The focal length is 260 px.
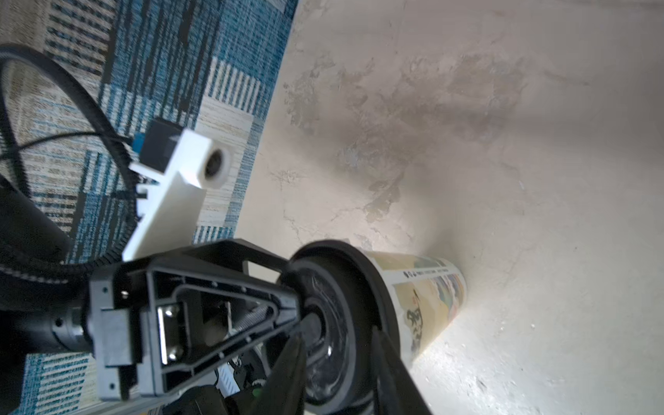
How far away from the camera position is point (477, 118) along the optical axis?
0.263 m

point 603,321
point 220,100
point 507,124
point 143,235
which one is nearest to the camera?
point 143,235

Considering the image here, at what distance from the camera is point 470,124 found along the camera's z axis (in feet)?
0.878

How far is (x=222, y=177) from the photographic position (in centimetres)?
19.1

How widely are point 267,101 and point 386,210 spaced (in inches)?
16.35

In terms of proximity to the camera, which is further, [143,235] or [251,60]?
[251,60]

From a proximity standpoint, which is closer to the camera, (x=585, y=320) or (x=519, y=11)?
(x=585, y=320)

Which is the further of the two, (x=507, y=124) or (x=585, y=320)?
(x=507, y=124)

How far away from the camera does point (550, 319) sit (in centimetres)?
21.1

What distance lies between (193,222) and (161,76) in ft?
1.309

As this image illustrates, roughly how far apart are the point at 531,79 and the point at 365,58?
21.3 cm

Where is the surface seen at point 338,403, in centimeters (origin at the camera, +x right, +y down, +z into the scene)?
(0.3, 8.5, 12.3)

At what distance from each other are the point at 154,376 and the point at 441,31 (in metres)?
0.385

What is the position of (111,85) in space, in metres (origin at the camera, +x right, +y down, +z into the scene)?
(-0.350, -0.181, 0.422)

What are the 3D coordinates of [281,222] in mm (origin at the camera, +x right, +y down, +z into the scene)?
(-88, 23, 467)

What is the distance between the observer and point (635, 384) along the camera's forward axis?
0.178 meters

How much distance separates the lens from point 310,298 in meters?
0.148

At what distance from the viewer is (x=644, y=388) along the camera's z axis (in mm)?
175

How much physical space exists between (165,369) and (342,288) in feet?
0.336

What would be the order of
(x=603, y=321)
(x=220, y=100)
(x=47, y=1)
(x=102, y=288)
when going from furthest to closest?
(x=220, y=100), (x=47, y=1), (x=603, y=321), (x=102, y=288)

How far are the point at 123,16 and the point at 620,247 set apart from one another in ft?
2.128

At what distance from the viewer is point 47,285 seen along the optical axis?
0.527 feet

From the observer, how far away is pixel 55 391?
51.5 centimetres
